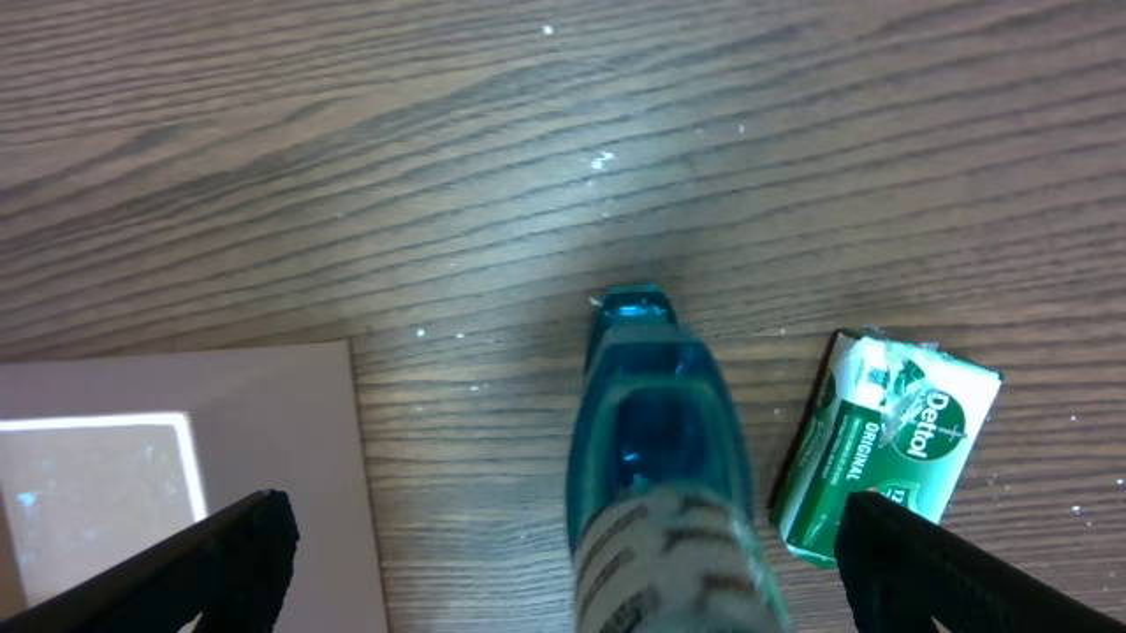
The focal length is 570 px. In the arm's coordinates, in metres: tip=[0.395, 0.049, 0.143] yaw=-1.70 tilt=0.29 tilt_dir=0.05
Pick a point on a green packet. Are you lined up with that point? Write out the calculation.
Green packet: at (905, 396)
Going straight down, the gripper lands at: (578, 345)
Offset right in the picture ≈ 0.120 m
Offset up in the picture ≈ -0.012 m
Picture right, in the arm's axes = (cos(yaw), sin(yaw)) = (cos(-1.70), sin(-1.70)) = (-0.129, -0.992)
Picture up, in the arm's axes = (-sin(yaw), cos(yaw)) = (0.992, -0.129)
Move = offset right × picture right + offset up × picture up = 0.120 × (-0.129, -0.992) + (-0.012) × (0.992, -0.129) = (-0.027, -0.117) m
Goal = tip + move = (0.395, 0.049) + (-0.027, -0.117) = (0.368, -0.068) m
Distance to move = √((-0.027)² + (-0.117)²) = 0.120 m
Lined up (within 0.02 m)? 0.120 ≥ 0.02, so no
